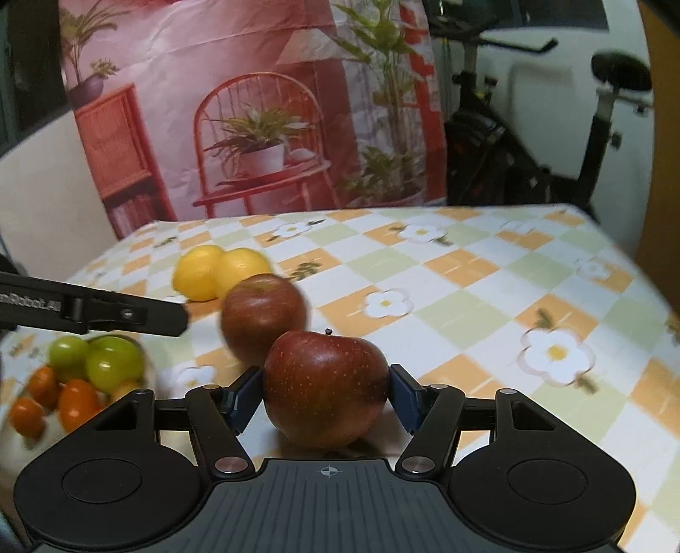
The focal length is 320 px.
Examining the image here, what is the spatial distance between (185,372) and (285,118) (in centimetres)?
89.6

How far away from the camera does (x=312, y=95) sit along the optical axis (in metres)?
0.868

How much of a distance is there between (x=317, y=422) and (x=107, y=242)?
4.407 feet

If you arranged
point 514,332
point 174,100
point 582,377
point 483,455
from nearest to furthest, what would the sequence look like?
point 483,455
point 582,377
point 514,332
point 174,100

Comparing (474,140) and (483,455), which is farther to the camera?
(474,140)

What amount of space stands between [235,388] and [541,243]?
0.338m

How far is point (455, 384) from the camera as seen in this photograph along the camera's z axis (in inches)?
6.96

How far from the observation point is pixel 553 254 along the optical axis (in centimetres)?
26.8

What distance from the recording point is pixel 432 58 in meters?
0.910

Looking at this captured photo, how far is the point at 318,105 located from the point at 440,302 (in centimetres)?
90.7

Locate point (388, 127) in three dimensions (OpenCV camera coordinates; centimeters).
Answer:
(22.5, -61.3, 101.0)

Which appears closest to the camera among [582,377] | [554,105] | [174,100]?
[582,377]

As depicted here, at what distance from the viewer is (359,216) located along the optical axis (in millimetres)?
437

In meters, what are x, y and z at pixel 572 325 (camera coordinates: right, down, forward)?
(0.187, 0.021, 0.186)

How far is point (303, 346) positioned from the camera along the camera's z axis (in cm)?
12.8

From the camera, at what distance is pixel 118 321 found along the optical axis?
0.126 m

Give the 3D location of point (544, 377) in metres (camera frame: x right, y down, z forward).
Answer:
(0.137, 0.050, 0.160)

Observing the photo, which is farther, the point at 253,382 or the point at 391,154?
the point at 391,154

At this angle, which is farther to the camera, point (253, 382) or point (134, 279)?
point (134, 279)

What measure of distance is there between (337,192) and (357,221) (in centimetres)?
69.8

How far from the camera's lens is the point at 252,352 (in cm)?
19.1

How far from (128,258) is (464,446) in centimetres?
58.9

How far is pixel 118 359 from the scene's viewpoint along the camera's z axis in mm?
197
